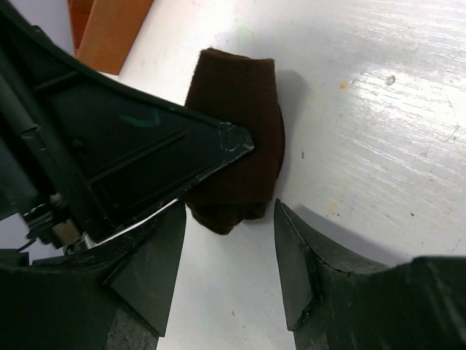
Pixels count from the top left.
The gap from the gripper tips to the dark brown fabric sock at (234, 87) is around 61 millimetres.
